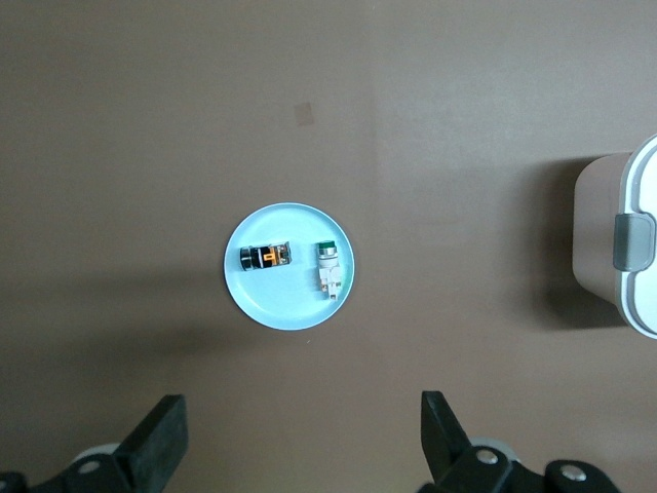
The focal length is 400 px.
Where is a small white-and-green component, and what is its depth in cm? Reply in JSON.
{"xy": [330, 269], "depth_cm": 55.2}
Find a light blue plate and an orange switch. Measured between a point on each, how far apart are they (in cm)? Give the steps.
Light blue plate: pixel (290, 310), depth ~ 58.9 cm
Orange switch: pixel (265, 256), depth ~ 55.1 cm
Difference across the image ~ 8.6 cm
Depth difference = 58.9 - 55.1 = 3.8 cm
Distance = sqrt(difference across the image**2 + depth difference**2) = sqrt(8.6**2 + 3.8**2) = 9.4 cm
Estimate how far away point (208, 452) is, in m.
0.62
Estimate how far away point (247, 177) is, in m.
0.56
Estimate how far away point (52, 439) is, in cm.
61.7
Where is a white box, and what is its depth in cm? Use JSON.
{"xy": [639, 308], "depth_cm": 44.2}
